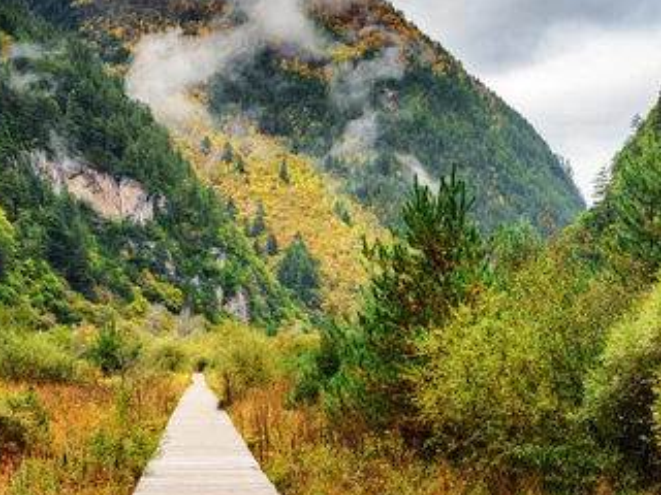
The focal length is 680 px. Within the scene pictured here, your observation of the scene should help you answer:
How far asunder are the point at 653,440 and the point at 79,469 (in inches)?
285

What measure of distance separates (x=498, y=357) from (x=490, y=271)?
296cm

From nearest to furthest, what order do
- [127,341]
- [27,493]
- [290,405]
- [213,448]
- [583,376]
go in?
1. [27,493]
2. [583,376]
3. [213,448]
4. [290,405]
5. [127,341]

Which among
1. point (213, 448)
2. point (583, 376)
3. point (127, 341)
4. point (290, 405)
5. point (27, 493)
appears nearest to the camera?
point (27, 493)

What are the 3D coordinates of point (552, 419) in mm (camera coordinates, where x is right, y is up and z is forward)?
(3067, -2362, 9309)

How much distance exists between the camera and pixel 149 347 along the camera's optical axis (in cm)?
4936

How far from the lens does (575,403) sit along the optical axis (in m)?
9.28

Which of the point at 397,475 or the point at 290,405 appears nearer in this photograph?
the point at 397,475

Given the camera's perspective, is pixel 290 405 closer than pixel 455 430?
No

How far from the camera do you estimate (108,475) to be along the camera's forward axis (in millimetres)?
9168

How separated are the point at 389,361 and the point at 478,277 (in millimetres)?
2345

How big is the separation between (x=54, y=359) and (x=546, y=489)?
22.6 m

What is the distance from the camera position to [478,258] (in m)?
12.4

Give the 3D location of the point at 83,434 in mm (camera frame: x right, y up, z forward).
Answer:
(-4472, -3385, 12709)

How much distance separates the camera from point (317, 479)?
990 cm

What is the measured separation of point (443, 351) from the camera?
11.1 meters

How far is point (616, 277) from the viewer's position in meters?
10.5

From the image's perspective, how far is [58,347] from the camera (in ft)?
103

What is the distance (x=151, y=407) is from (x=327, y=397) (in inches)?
203

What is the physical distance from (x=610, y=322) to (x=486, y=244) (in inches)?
147

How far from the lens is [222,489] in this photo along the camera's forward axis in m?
8.54

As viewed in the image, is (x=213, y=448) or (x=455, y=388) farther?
(x=213, y=448)

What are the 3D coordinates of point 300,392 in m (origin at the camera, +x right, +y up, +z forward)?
(-0.87, -4.41, 20.90)
